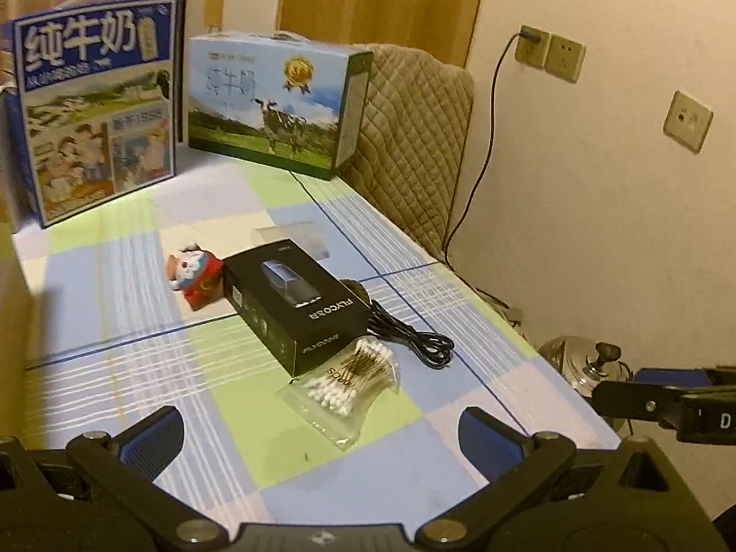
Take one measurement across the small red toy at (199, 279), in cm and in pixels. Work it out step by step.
Actual size ≈ 6.1 cm
Endpoints: (184, 248), (211, 303)
Apparent size = √((211 − 184)² + (303 − 248)²) = 61 px
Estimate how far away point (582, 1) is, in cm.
55.8
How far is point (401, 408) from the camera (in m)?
0.340
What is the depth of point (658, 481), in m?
0.062
